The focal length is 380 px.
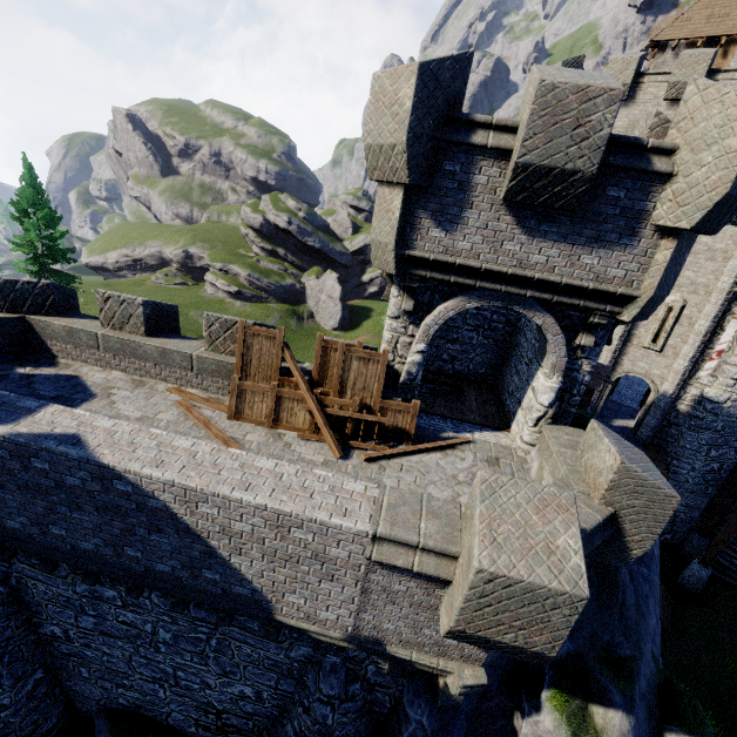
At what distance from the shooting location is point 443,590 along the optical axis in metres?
5.67

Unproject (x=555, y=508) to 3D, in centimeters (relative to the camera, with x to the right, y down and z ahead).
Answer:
(252, 189, 505)

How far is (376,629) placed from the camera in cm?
626

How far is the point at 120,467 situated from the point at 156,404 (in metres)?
3.63

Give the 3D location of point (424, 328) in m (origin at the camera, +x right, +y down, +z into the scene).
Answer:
(1.28, -0.93, 8.64)

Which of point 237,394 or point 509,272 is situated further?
point 237,394

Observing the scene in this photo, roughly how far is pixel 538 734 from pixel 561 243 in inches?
366

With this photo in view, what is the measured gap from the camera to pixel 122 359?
10037 mm

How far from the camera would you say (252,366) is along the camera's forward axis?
9158mm

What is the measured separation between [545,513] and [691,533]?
24424mm

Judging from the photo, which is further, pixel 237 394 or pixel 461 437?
pixel 461 437

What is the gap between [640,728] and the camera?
7.66 metres

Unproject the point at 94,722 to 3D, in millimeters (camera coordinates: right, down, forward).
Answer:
(-7854, 10140, 10794)

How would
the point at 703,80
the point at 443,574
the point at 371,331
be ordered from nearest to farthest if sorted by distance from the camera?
the point at 443,574, the point at 703,80, the point at 371,331

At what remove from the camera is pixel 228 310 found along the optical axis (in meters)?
54.2

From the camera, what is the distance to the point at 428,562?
539cm

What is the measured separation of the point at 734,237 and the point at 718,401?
7.35 m

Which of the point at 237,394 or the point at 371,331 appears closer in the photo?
the point at 237,394

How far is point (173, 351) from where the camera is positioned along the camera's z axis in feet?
31.6

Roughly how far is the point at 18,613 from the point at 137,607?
3.44 metres

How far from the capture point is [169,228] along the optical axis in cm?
6930

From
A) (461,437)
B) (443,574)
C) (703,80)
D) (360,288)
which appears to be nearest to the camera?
(443,574)

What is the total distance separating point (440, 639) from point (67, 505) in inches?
262
